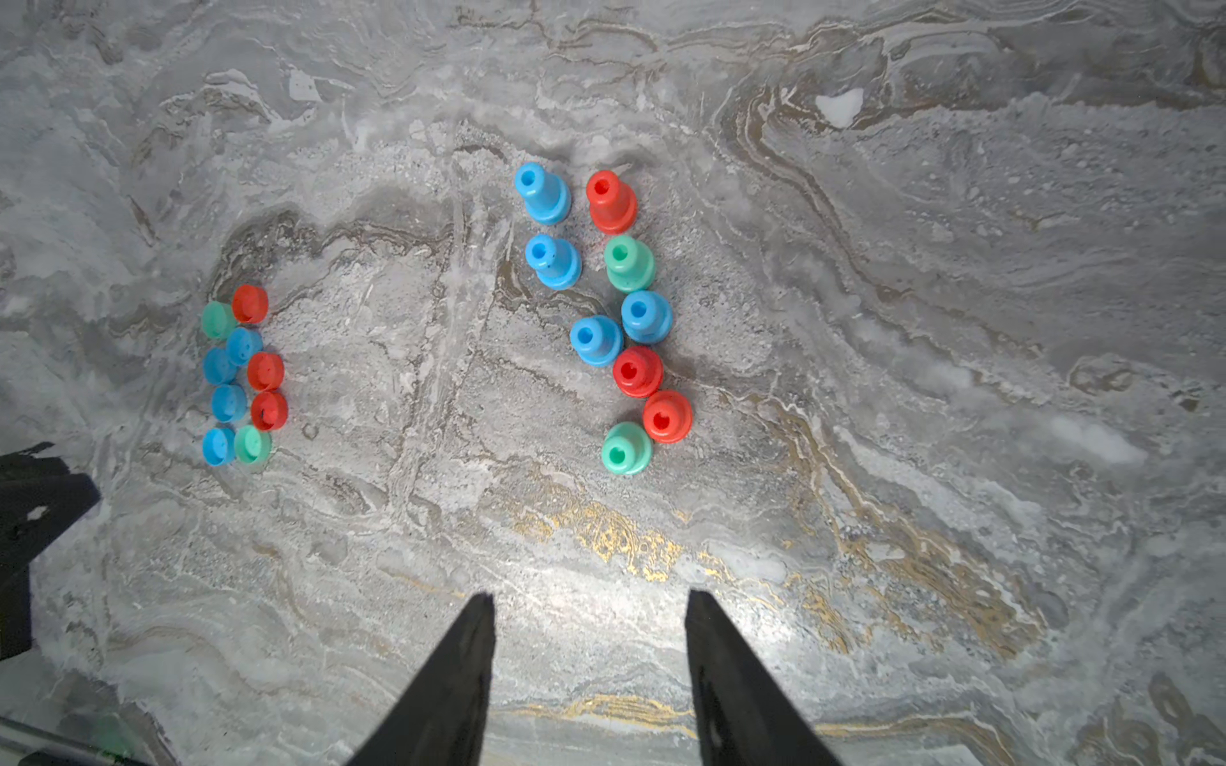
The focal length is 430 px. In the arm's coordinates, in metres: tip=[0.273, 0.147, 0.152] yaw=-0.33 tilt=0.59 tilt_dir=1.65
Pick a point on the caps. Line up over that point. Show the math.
Caps: at (230, 402)
Going straight down, the gripper lands at: (664, 494)
Error right in the image: about -0.318 m
Error up in the image: about 0.043 m
Image right, in the arm's axes = (cos(yaw), sin(yaw)) = (cos(-0.33), sin(-0.33)) = (0.946, -0.324)
Image up, in the arm's axes = (-sin(yaw), cos(yaw)) = (0.324, 0.946)
Move = error right * image right + error up * image up = -0.318 * (0.946, -0.324) + 0.043 * (0.324, 0.946) = (-0.287, 0.144) m
New position = tip + move = (0.273, 0.147) + (-0.287, 0.144) = (-0.014, 0.291) m
Distance to move = sqrt((-0.287)^2 + 0.144^2) = 0.321 m
Lined up before the move (within 0.02 m)? 0.321 >= 0.02, so no
